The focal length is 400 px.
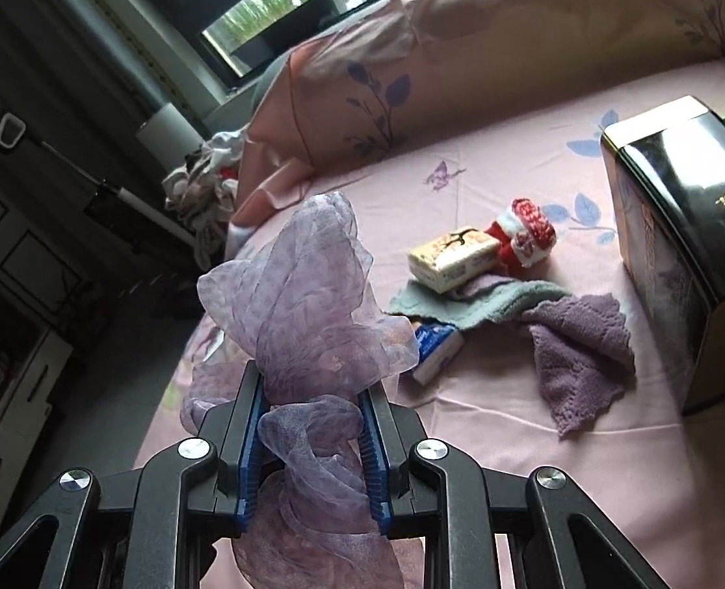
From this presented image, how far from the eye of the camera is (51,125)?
1.224m

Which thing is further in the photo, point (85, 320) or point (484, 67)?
point (85, 320)

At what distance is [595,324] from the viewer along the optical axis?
23.9 centimetres

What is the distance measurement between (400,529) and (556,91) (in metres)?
0.580

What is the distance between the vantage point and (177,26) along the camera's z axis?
109.3cm

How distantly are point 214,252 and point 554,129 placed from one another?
72.4 cm

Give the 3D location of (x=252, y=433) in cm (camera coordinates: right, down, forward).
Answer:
(-2.4, 3.2, 8.6)

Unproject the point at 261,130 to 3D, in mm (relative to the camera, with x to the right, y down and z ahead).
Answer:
(-181, -299, 675)

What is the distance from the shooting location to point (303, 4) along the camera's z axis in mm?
1076

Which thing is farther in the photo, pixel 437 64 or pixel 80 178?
pixel 80 178

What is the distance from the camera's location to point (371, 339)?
106mm

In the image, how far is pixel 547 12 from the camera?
16.28 inches

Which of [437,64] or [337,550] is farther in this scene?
[437,64]

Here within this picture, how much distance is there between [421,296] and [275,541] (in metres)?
0.269

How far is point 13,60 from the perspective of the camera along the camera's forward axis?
95.9 cm

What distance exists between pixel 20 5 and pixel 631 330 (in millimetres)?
1856

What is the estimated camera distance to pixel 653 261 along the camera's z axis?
0.624 ft

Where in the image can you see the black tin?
(703,242)
